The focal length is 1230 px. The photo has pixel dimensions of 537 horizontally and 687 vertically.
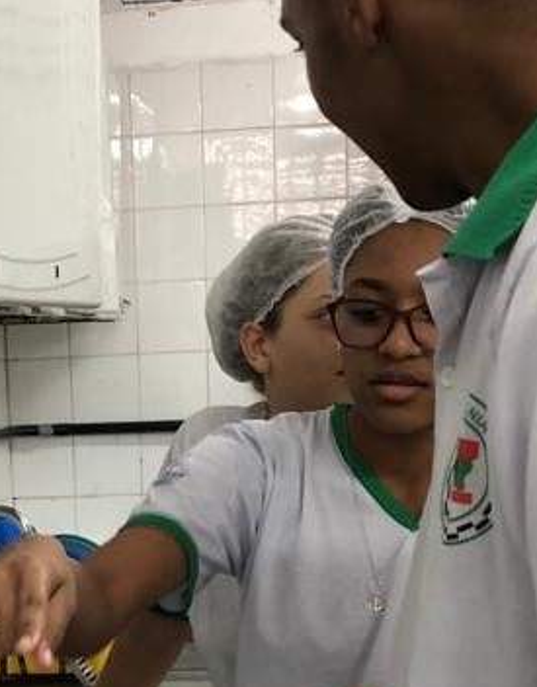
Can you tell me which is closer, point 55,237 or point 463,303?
point 463,303

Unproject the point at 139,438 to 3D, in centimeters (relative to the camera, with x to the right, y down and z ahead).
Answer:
(-35, 26, 332)

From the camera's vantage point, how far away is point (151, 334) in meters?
3.32

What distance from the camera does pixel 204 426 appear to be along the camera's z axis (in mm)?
2569

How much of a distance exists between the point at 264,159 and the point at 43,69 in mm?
1628

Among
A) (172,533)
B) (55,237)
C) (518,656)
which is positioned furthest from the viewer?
(55,237)

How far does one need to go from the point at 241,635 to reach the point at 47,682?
1273 millimetres

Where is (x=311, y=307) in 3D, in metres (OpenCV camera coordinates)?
(0.07, -0.06, 2.10)

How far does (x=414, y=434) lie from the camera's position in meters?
1.51

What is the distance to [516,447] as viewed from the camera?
660 mm

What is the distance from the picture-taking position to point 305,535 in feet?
4.83

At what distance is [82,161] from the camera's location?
5.84ft

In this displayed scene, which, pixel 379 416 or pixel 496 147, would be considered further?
pixel 379 416

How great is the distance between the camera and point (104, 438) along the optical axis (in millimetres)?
3329

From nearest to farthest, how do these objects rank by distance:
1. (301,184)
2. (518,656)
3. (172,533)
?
(518,656) < (172,533) < (301,184)

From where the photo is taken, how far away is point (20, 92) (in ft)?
5.25

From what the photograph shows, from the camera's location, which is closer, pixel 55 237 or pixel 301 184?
pixel 55 237

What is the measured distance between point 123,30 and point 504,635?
2.77 meters

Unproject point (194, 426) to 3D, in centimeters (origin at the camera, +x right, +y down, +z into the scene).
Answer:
(-16, 18, 258)

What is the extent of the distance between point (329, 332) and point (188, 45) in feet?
4.72

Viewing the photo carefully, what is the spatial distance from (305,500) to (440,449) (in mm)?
693

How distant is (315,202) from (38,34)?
167cm

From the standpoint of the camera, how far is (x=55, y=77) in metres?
1.71
